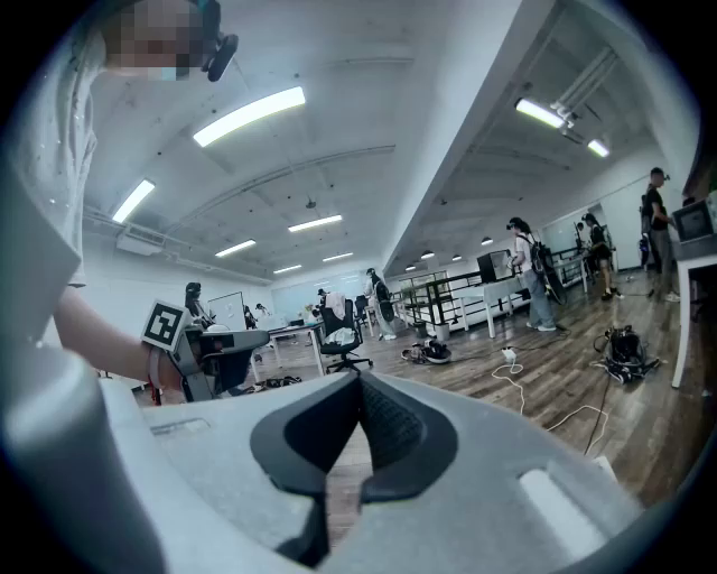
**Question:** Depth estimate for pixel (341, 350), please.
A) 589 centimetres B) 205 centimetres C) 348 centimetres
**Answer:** B) 205 centimetres

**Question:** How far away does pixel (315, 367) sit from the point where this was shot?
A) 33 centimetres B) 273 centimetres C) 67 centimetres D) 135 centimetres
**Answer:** B) 273 centimetres

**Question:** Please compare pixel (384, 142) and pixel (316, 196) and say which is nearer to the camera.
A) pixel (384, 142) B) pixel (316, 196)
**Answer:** A) pixel (384, 142)

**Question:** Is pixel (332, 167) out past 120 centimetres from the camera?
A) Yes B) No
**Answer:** A) Yes

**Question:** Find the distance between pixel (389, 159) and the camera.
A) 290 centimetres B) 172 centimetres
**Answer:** A) 290 centimetres

